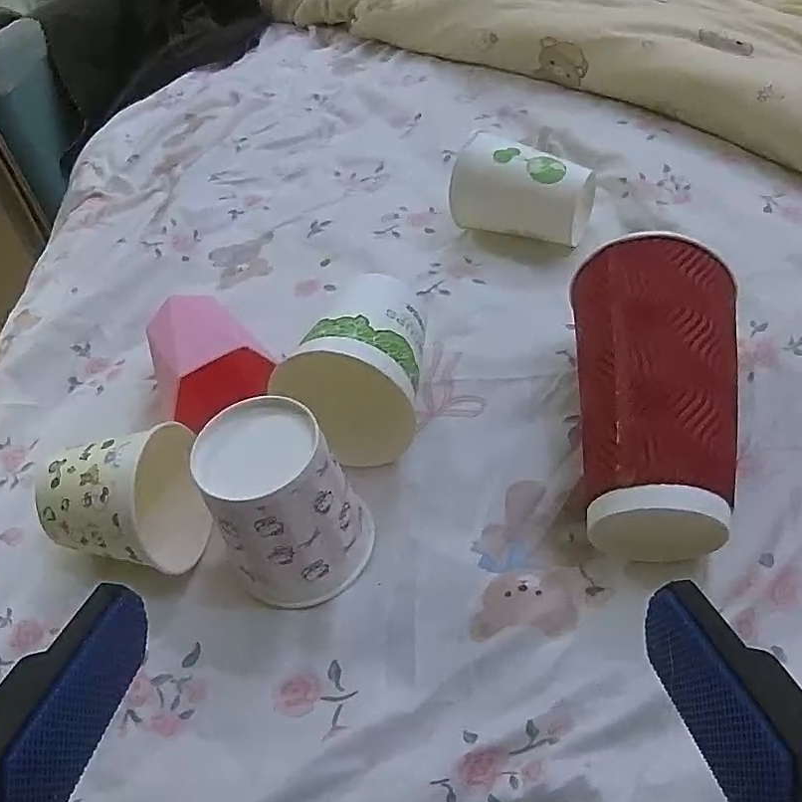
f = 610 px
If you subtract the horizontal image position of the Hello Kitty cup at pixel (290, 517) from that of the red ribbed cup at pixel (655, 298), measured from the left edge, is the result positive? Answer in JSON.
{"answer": "yes"}

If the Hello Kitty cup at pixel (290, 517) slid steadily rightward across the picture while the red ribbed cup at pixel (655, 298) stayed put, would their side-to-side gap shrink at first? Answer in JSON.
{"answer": "yes"}

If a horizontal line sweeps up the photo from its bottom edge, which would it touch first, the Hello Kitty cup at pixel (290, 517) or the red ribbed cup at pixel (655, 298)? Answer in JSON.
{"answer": "the Hello Kitty cup"}

